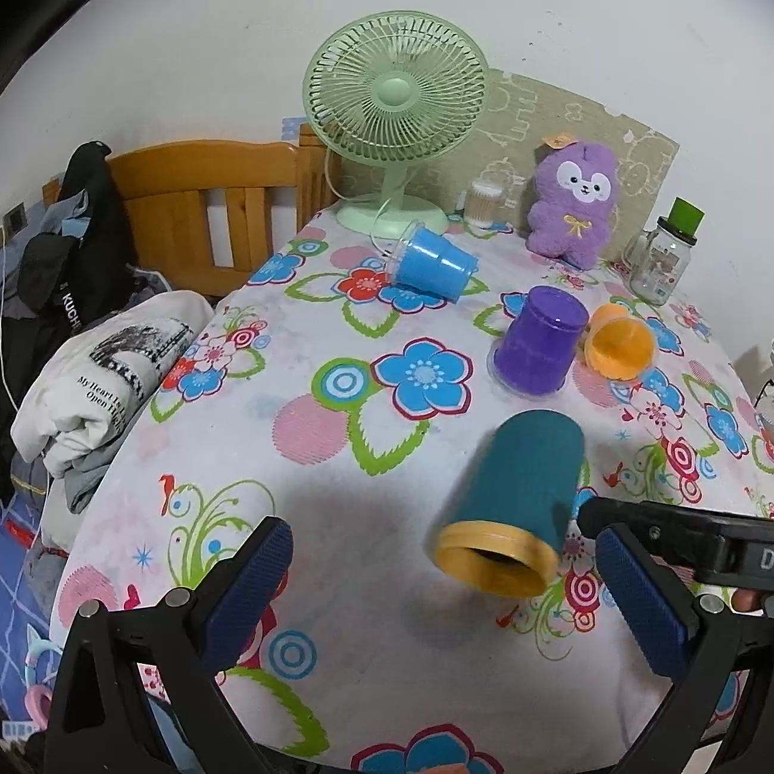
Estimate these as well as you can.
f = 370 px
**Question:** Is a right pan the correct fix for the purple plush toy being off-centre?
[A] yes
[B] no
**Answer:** [A]

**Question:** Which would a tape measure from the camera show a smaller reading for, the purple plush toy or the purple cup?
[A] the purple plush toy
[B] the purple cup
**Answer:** [B]

